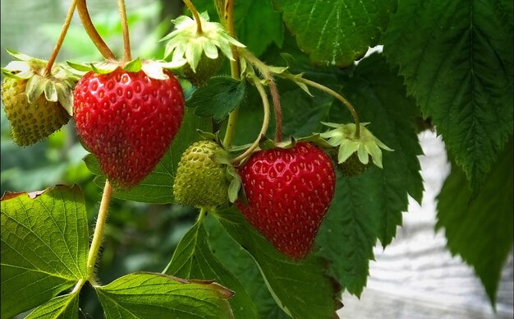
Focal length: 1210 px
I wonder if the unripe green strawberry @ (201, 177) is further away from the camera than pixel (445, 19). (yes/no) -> No
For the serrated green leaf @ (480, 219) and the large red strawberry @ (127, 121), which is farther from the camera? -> I'd go with the serrated green leaf.
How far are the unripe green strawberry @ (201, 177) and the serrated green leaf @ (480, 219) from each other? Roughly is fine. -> ~22 centimeters
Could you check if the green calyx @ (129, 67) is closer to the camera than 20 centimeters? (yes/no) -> No
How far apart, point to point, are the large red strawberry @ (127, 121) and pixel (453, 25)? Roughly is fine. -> The distance is about 13 centimeters.
